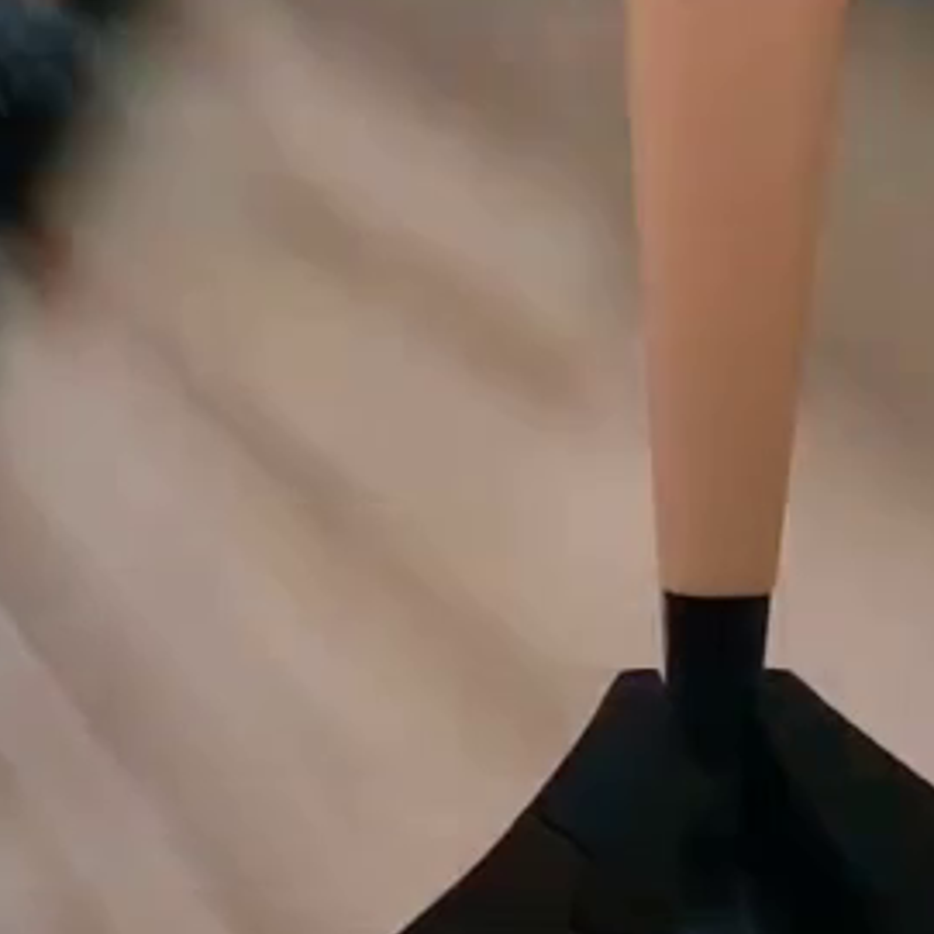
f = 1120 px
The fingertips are 18.2 centimetres off the table.
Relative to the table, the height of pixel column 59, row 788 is 0.0 centimetres.
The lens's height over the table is 28.4 centimetres.
